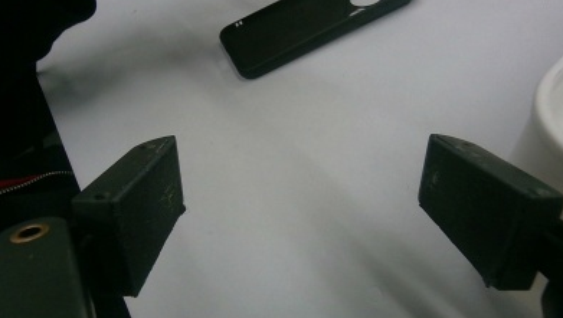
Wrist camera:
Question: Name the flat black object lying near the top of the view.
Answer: A phone or phone case

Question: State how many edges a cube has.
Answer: Twelve edges

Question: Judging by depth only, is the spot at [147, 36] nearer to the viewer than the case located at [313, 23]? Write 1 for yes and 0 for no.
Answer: 0

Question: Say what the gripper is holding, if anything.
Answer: The gripper isn't holding anything; its jaws are open and empty.

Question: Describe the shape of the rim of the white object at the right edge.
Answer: The visible part of the rim is curved, as if it were round.

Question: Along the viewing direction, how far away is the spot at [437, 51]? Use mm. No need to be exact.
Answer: 219mm

